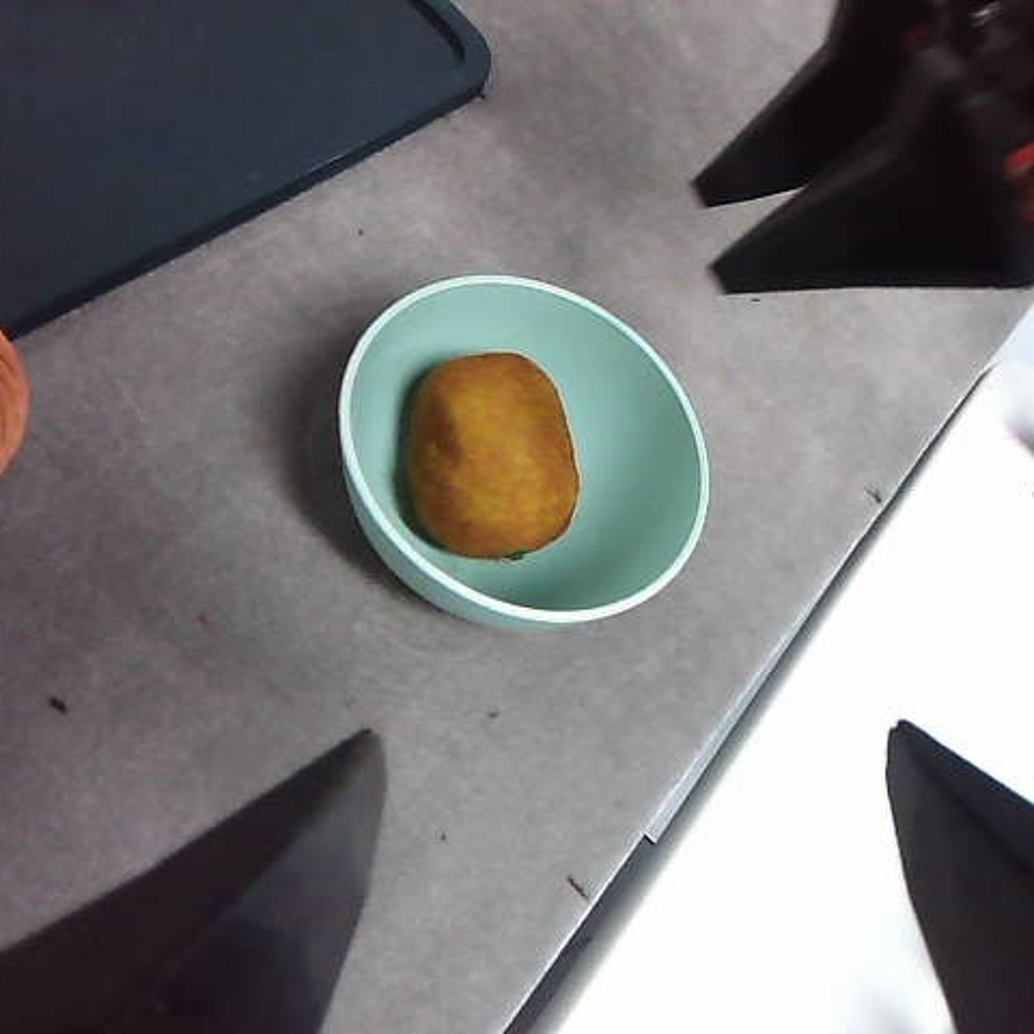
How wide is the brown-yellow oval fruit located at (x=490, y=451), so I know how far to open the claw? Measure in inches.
2.1 in.
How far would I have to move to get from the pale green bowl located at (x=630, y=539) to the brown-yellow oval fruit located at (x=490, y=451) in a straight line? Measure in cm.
6.1 cm.
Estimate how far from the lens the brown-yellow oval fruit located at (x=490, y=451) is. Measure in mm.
305 mm.
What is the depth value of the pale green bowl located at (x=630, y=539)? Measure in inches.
13.3 in.
